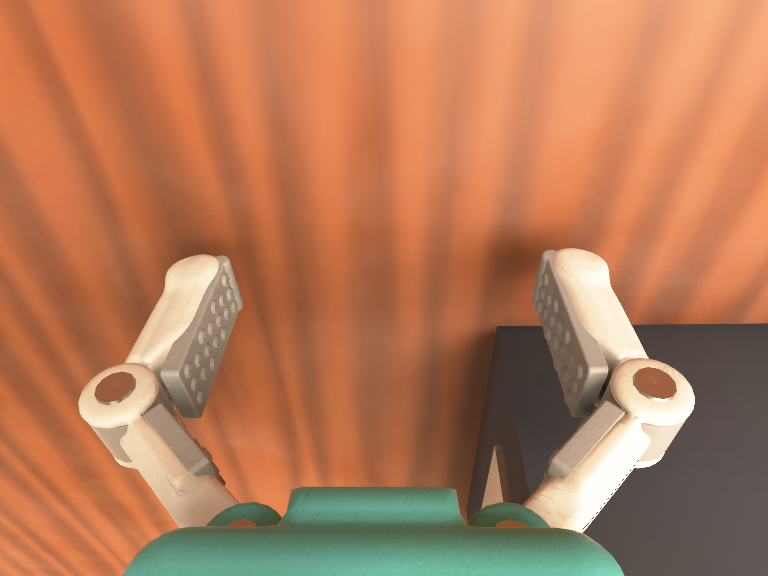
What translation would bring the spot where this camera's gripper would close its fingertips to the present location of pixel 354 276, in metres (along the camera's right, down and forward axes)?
(-0.008, 0.000, 0.014)

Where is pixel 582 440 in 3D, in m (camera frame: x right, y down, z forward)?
(0.031, 0.024, 0.079)

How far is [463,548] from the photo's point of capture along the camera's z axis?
5.6 cm

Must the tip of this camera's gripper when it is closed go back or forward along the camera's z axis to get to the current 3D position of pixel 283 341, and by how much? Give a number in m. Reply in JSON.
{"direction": "forward", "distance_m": 0.032}

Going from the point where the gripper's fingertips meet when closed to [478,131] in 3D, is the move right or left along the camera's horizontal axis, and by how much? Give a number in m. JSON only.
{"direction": "right", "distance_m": 0.019}

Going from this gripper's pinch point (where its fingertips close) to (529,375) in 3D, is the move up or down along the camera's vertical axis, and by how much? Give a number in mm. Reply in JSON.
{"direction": "down", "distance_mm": 26}

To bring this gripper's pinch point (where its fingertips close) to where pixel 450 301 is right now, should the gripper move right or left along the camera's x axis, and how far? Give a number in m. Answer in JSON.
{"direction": "right", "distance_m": 0.018}

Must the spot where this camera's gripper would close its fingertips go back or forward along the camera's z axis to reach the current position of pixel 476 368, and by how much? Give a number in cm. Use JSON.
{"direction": "forward", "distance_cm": 3.8}

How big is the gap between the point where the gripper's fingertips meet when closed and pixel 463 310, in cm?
3.2

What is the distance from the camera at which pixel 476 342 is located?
150 mm

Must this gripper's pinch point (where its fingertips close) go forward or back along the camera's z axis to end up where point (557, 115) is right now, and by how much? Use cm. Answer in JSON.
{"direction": "back", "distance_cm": 1.7}

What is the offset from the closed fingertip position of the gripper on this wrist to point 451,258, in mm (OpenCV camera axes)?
(17, -5, 9)

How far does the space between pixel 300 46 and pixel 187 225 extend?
52 millimetres

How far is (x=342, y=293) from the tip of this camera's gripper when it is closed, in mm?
22

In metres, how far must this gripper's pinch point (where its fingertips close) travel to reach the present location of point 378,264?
0.011

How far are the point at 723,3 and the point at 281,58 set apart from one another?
0.259 feet

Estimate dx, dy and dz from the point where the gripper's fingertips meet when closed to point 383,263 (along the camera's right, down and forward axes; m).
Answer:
(0.000, -0.003, 0.010)

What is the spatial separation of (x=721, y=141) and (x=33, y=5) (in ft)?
0.443

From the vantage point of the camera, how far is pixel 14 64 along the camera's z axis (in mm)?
98

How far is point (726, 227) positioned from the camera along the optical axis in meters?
0.121
